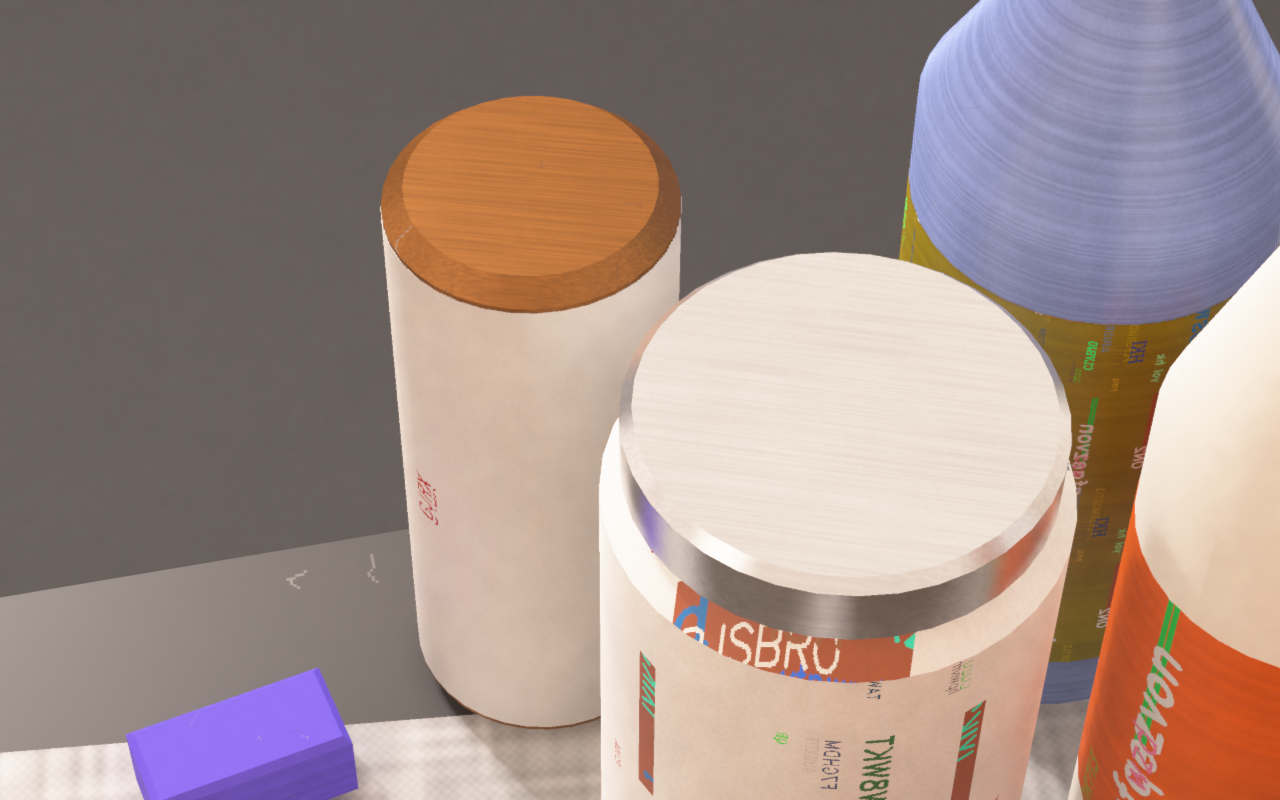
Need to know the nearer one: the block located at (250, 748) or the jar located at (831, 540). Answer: jar
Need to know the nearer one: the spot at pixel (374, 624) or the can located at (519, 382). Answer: can located at (519, 382)
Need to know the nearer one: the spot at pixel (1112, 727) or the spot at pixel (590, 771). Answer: spot at pixel (1112, 727)
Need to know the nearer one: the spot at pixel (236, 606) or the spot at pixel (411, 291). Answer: spot at pixel (411, 291)
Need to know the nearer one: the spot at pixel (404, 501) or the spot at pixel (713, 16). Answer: spot at pixel (404, 501)
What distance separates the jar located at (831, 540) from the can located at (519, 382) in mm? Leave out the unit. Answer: 88
